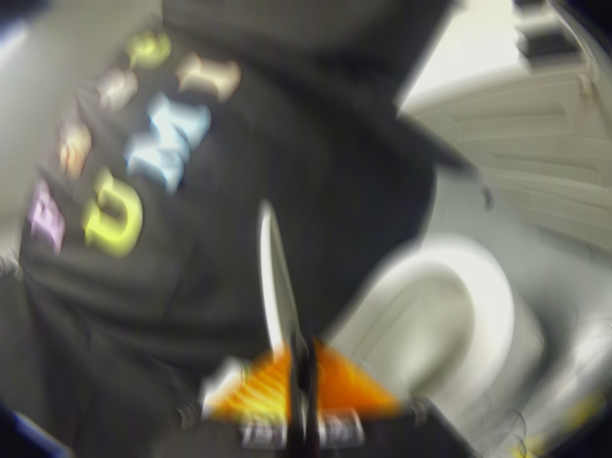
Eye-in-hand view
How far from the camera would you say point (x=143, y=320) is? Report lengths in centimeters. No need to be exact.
Roughly 91 centimeters.
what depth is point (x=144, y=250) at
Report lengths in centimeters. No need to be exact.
Roughly 91 centimeters.
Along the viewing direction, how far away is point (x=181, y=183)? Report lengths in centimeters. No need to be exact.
Roughly 93 centimeters.
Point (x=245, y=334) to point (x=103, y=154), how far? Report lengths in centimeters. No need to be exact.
Roughly 111 centimeters.
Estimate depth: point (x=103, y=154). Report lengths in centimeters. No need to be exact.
Roughly 85 centimeters.
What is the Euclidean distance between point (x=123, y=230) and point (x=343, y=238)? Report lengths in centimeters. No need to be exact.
Roughly 92 centimeters.
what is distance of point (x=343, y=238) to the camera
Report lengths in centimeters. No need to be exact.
Roughly 107 centimeters.
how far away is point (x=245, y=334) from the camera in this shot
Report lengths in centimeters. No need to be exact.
Roughly 101 centimeters.
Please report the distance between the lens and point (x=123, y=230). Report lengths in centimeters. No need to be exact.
Roughly 89 centimeters.
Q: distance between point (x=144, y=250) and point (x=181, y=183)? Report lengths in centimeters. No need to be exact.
Roughly 34 centimeters.
